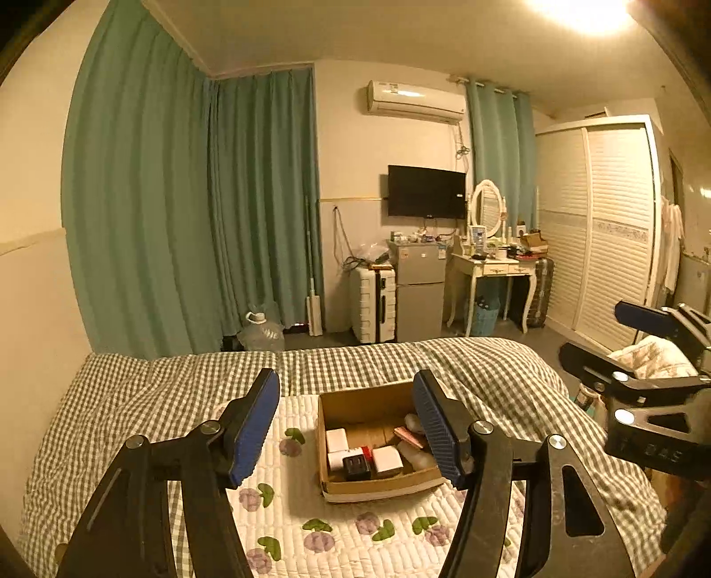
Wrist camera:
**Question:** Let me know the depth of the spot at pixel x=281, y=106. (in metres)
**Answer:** About 1.85 meters

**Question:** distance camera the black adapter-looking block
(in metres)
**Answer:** About 0.39 meters

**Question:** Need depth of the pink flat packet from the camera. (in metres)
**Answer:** About 0.45 meters

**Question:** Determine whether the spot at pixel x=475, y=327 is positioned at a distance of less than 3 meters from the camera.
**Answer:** Yes

